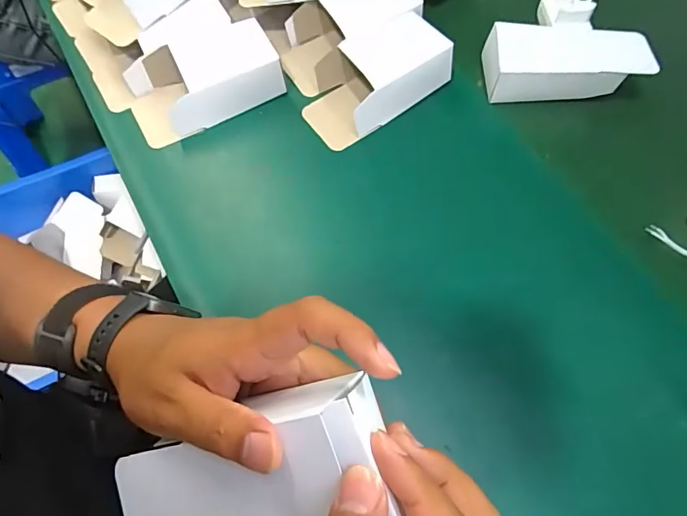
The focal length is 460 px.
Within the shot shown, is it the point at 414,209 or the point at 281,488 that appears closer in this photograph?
the point at 281,488

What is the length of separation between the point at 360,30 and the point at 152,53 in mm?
200

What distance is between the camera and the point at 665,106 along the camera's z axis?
1.547ft

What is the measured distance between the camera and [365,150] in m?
0.439

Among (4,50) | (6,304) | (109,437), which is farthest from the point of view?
(4,50)

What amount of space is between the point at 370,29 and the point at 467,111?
4.86 inches

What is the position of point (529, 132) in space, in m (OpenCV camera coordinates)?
(0.184, -0.123, 0.456)

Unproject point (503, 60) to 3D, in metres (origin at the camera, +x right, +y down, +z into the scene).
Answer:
(0.147, -0.181, 0.424)

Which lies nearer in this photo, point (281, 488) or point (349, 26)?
point (281, 488)

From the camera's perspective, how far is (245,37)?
17.29 inches

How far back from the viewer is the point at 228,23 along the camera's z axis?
45.3 centimetres

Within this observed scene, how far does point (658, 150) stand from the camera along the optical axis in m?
0.462

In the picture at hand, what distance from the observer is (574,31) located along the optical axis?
45.8cm

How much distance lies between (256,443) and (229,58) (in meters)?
0.364

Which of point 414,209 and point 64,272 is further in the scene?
point 414,209

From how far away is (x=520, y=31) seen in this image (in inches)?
17.58

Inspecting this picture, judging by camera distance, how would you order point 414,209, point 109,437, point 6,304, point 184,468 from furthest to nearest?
point 414,209, point 6,304, point 109,437, point 184,468

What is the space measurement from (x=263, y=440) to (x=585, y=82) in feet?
1.415

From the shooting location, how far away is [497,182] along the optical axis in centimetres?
43.4

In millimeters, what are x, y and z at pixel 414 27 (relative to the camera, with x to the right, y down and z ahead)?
(68, -220, 442)

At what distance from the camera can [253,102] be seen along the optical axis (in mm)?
451

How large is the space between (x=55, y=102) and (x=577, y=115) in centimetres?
150.4

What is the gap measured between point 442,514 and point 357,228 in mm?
291
